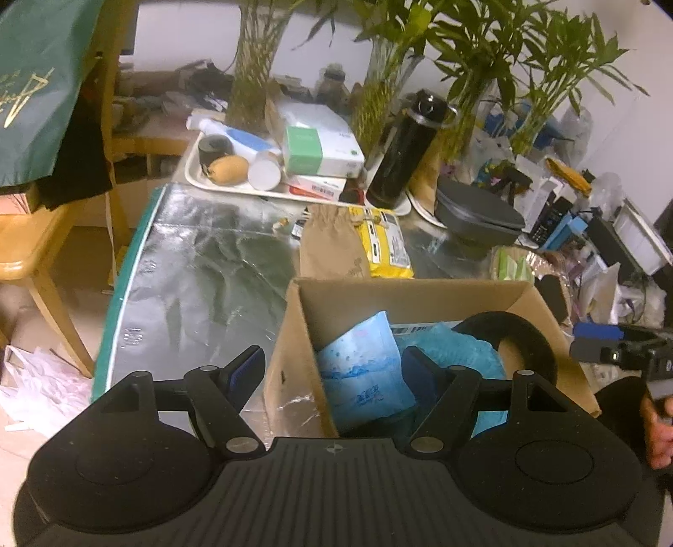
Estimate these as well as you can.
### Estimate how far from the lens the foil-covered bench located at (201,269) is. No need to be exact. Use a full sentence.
The z-distance from the camera to the foil-covered bench located at (201,269) is 0.37 metres.

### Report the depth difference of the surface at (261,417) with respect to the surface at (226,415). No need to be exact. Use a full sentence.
Relative to the camera, the surface at (261,417) is deeper than the surface at (226,415) by 0.21 metres.

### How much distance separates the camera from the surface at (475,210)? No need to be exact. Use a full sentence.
The picture puts the surface at (475,210) at a depth of 0.54 metres.

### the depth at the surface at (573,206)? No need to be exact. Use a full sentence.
The surface at (573,206) appears at a camera distance of 0.60 metres.

